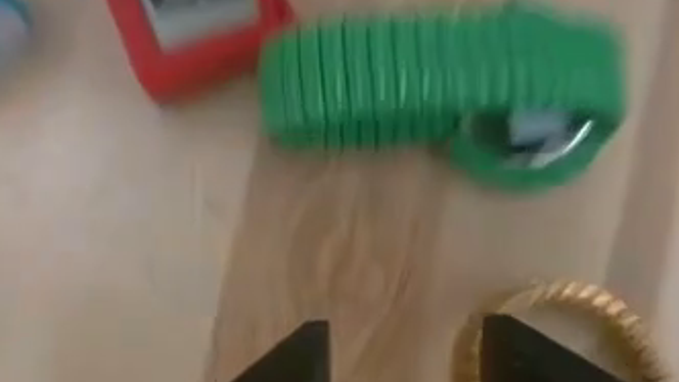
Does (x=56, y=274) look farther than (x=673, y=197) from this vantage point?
No

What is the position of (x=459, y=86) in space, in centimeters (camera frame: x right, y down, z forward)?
(2.1, -1.8, 11.5)

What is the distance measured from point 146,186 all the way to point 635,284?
11.5cm

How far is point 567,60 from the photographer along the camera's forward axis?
121 mm

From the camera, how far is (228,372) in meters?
0.142

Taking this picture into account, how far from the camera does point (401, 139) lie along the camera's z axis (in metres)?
0.132

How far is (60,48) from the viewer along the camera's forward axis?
5.54 inches

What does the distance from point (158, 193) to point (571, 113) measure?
0.282 feet

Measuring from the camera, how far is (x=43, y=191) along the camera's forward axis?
0.139 metres

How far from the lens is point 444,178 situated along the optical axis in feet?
0.495

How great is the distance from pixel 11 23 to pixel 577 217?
0.417ft

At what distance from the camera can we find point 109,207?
140 millimetres

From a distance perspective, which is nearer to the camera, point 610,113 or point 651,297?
point 610,113

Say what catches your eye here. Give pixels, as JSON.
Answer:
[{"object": "gold band", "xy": [575, 317]}]

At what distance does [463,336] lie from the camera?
14.9 centimetres

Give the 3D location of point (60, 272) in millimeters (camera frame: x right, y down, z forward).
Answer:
(-58, 17, 138)
